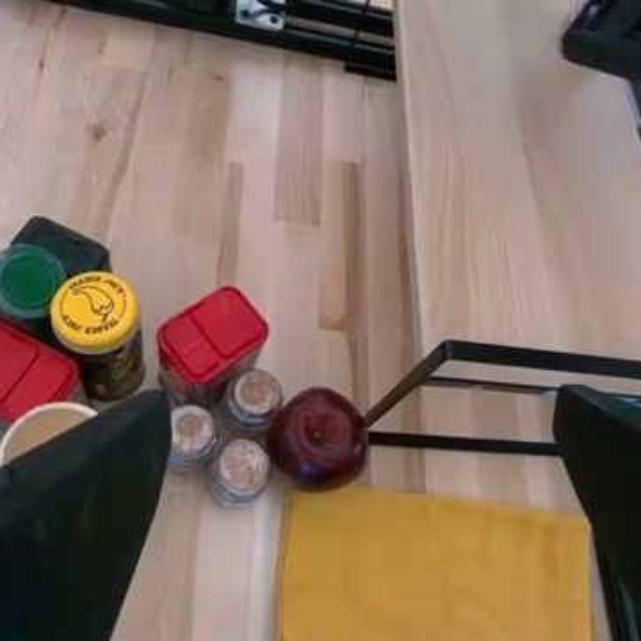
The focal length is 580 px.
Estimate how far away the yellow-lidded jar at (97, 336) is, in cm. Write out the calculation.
Physical size: about 4.6 cm
Opposite edges: (59, 340), (141, 332)
Size in the image = sqrt((141 - 59)^2 + (340 - 332)^2) = 82 px
Depth = focal length * physical size / size in the image = 580 * 4.6 / 82 = 32.5 cm
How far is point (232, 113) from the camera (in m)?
0.56
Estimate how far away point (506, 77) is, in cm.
44.8
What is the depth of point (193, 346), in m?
0.38
